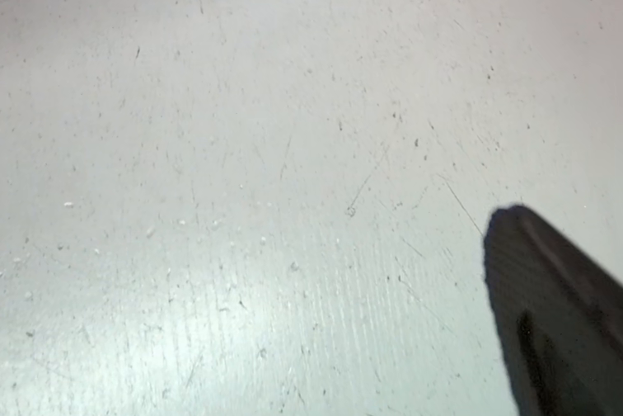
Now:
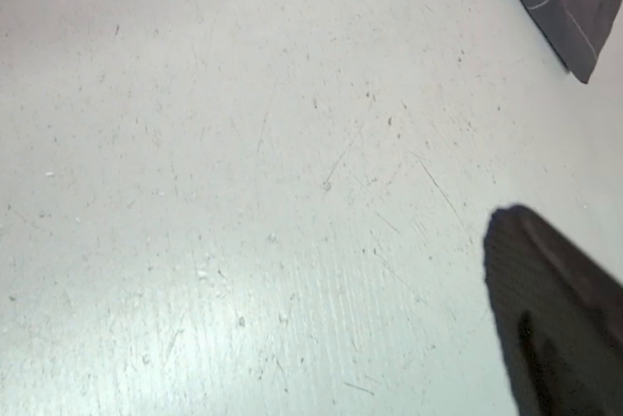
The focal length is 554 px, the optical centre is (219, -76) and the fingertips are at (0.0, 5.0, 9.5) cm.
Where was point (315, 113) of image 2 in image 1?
[339, 135]
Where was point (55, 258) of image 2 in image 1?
[73, 292]
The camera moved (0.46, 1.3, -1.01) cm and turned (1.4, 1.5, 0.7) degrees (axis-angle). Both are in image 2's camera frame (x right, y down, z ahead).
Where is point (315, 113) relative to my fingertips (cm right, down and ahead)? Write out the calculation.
Match in image 1: (339, 135)
Lens distortion: small
Corrected for the turn = (339, 135) rotated by (-1.4, -1.5, -0.7) degrees = (328, 148)
Parallax in y = 148 - 113 = 35 px
Pixels from centre = 148 - (-76) = 224 px
Depth = (focal length · move down - pixels from centre · move ahead) / parallax = (554 · 1.3 - 224 · (-1.01)) / 35 = (720.2 - (-226.24)) / 35 = 946.44 / 35 = 27.0 cm
Right of the camera ≈ 4.7 cm
Down from the camera ≈ 8.6 cm
Offset = (right, down, depth) - fingertips = (4.7, 8.6, 27.0) - (0.0, 5.0, 9.5) = (4.7, 3.6, 17.5) cm
If I closed now, would that point be between the fingertips? no
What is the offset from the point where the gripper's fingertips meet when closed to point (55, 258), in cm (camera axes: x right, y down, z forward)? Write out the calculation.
Match in image 1: (73, 292)
Lens distortion: small
Corrected for the turn = (73, 292) rotated by (-1.4, -1.5, -0.7) degrees = (59, 317)
Parallax in y = 317 - 258 = 59 px
Pixels from centre = 317 - (-76) = 393 px
Depth = (focal length · move down - pixels from centre · move ahead) / parallax = (554 · 1.3 - 393 · (-1.01)) / 59 = (720.2 - (-396.93)) / 59 = 1117.13 / 59 = 18.9 cm
Right of the camera ≈ -5.6 cm
Down from the camera ≈ 10.6 cm
Offset = (right, down, depth) - fingertips = (-5.6, 10.6, 18.9) - (0.0, 5.0, 9.5) = (-5.6, 5.6, 9.4) cm
If I closed now, would that point be between the fingertips? no
